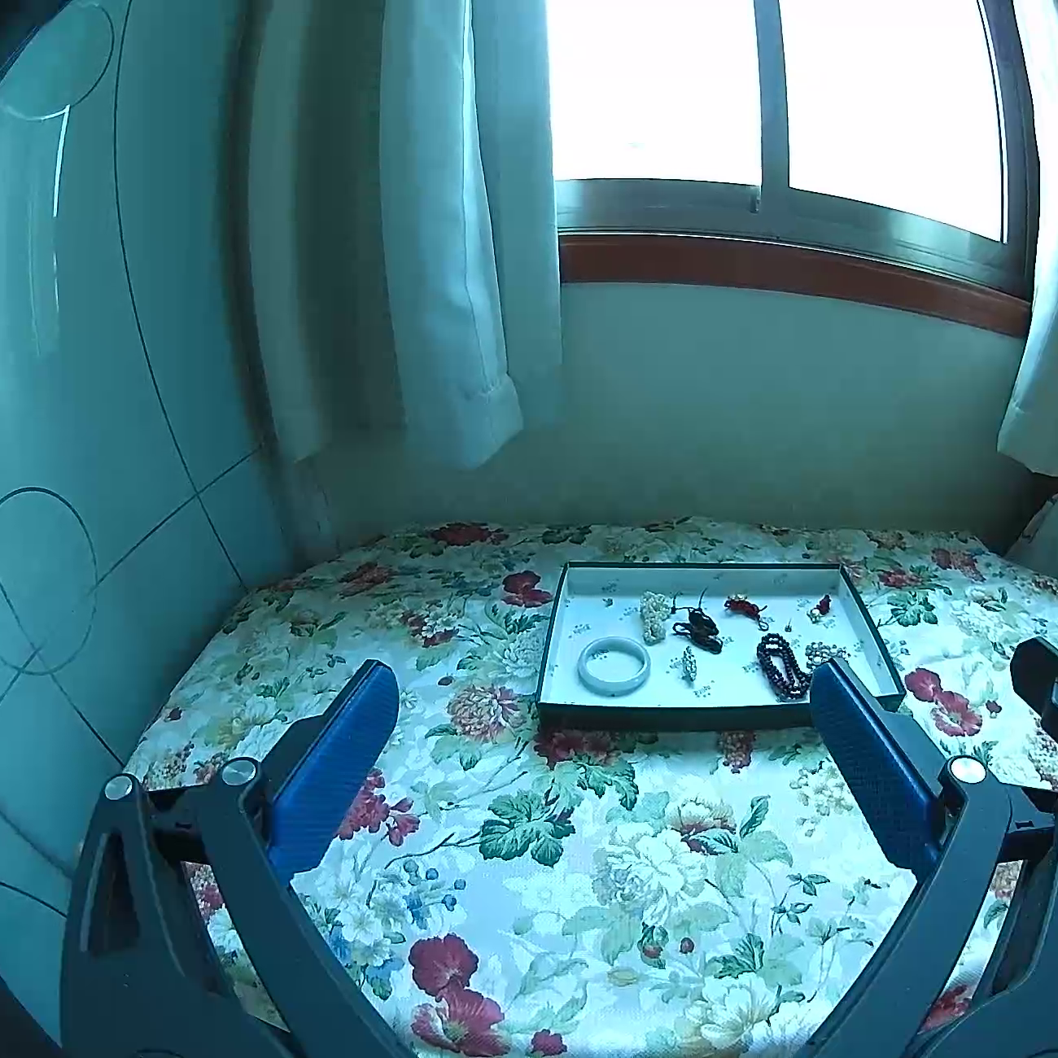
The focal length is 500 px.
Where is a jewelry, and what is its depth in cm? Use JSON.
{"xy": [598, 684], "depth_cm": 44.7}
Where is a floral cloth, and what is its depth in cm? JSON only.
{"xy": [517, 887], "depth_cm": 28.0}
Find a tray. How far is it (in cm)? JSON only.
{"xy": [598, 596], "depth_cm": 57.0}
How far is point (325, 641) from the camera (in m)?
0.50
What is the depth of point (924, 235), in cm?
64.4
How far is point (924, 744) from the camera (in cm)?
7.5
